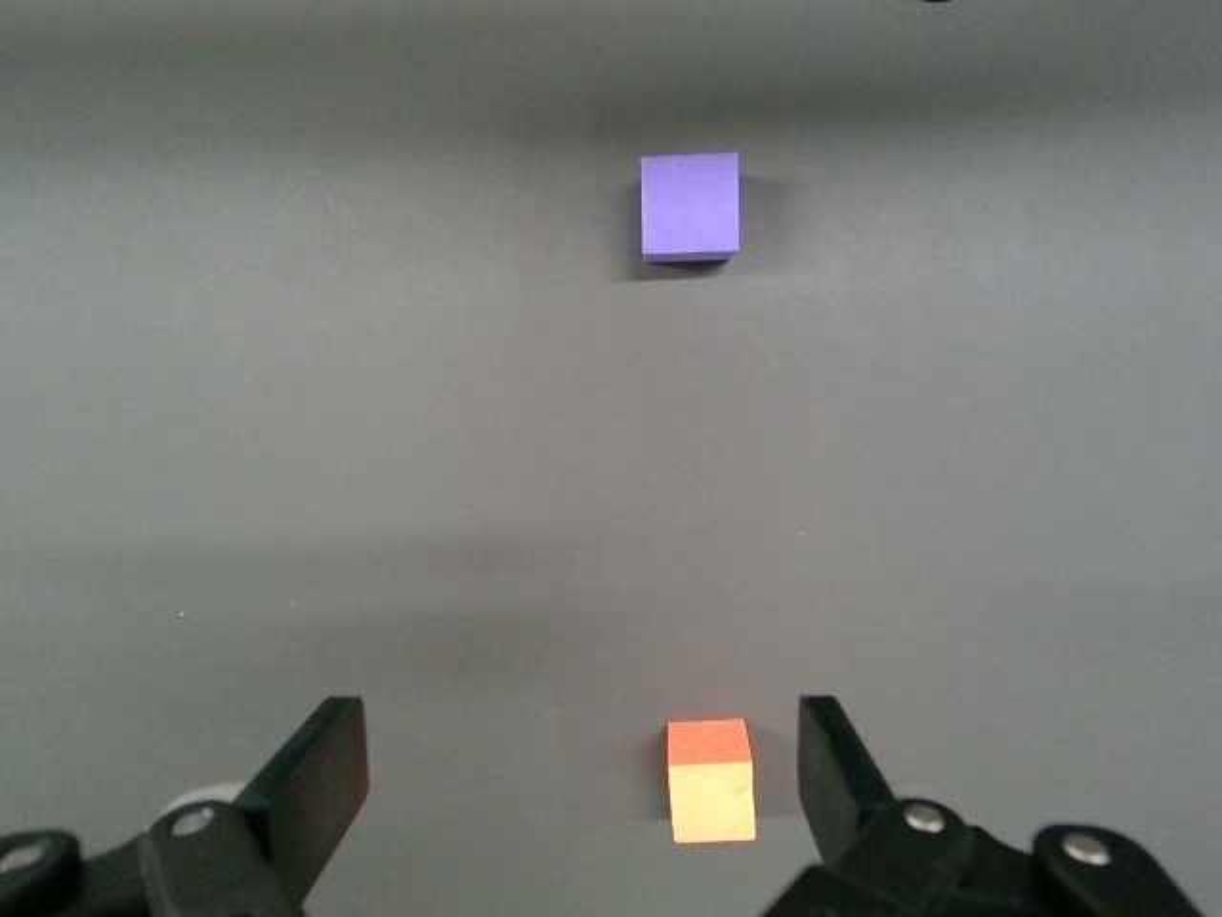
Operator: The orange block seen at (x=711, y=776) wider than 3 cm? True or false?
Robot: True.
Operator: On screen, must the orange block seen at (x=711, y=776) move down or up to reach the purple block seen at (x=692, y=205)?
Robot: Up.
